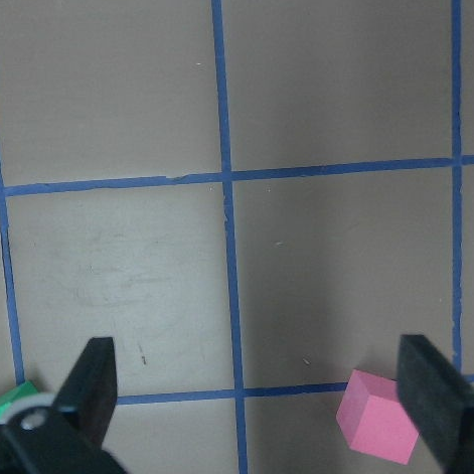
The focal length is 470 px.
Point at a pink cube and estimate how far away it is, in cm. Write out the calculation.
Pixel: (376, 426)
Endpoints: (369, 453), (390, 380)
Size in the image = √((390 − 369)² + (453 − 380)²) = 76 px
Actual size ≈ 7.6 cm
Distance = focal length × actual size ÷ size in the image = 470 × 7.6 ÷ 76 = 47.0 cm
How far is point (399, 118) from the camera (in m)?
0.483
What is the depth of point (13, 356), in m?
0.512
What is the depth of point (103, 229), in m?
0.496
